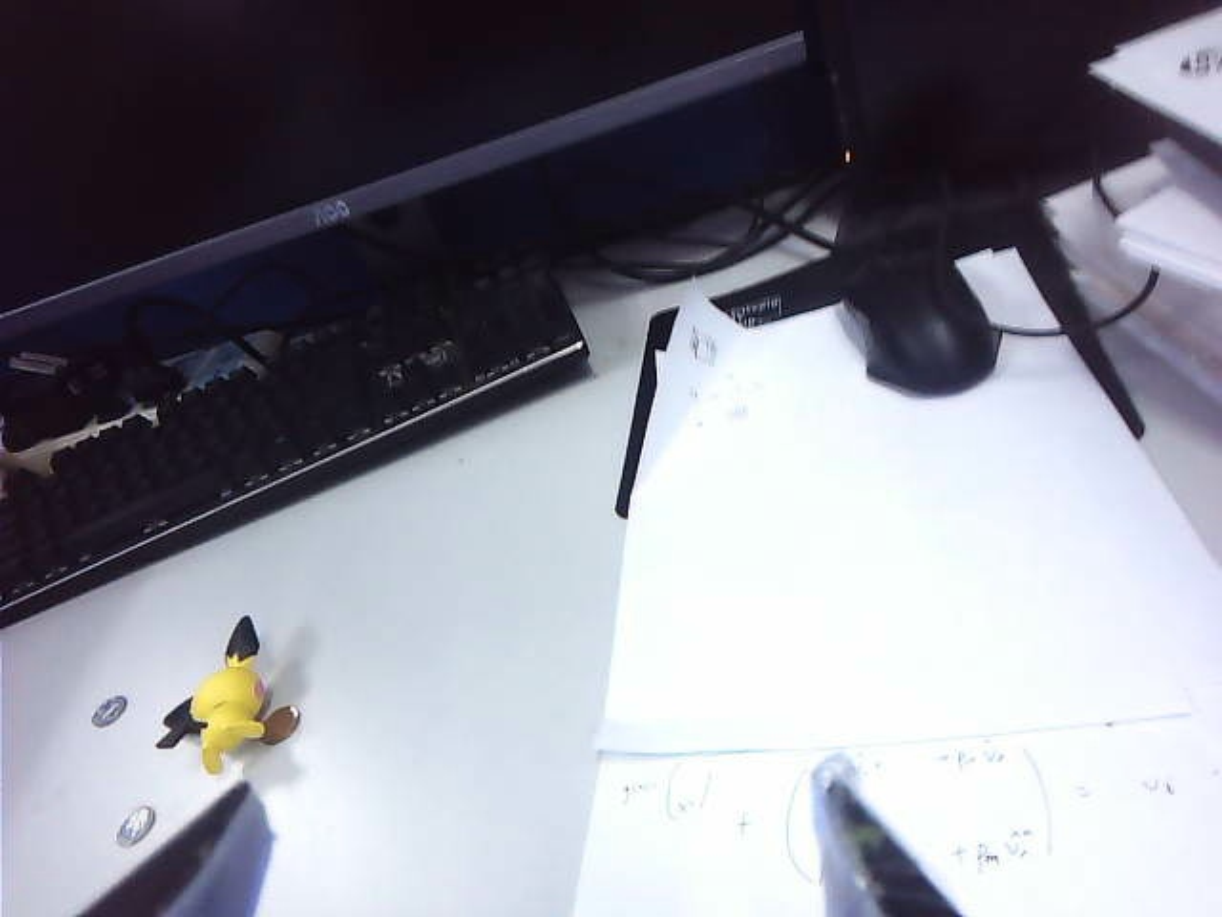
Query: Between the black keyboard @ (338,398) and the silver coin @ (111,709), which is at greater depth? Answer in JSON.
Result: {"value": "black keyboard"}
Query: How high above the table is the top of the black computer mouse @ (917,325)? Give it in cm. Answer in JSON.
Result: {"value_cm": 3.5}
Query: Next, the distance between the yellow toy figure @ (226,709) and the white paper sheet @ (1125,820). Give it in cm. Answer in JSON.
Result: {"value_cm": 36.2}
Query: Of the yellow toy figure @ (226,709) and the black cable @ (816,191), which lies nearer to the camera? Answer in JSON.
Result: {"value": "yellow toy figure"}
